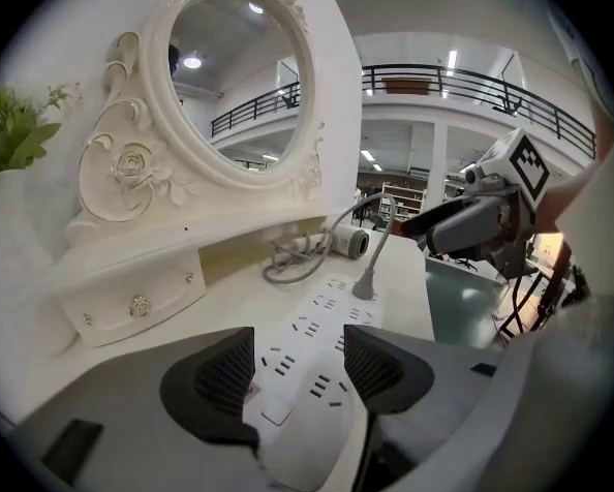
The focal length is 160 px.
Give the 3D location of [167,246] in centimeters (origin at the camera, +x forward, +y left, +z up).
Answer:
(12.5, 14.1, 0.0)

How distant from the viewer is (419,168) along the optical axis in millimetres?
4564

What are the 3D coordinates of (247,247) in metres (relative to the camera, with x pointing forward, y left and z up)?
(0.342, 0.137, -0.004)

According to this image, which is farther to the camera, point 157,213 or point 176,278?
point 157,213

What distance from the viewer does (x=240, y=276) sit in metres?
0.250

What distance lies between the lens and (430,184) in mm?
2165

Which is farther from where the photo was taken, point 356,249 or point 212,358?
point 356,249

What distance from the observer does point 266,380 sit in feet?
0.324

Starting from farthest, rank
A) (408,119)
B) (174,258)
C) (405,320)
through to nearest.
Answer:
1. (408,119)
2. (405,320)
3. (174,258)

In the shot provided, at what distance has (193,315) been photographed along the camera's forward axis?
0.153 metres

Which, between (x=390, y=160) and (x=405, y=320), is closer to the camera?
(x=405, y=320)

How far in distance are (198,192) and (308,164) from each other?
0.385m

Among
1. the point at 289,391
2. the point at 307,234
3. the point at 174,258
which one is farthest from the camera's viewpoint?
the point at 307,234

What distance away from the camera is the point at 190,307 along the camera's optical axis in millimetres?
164

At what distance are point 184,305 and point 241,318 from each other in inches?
3.03

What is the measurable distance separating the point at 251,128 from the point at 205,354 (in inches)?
201.46

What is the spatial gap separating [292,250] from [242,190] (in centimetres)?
17.5

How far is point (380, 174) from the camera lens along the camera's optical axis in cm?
517.1

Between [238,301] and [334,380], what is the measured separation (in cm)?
15.1

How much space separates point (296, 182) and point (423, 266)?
1.448ft

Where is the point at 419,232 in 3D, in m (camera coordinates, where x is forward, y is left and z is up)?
(0.203, -0.166, 0.021)

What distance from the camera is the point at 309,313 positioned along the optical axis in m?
0.182

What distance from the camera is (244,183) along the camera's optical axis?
0.310m
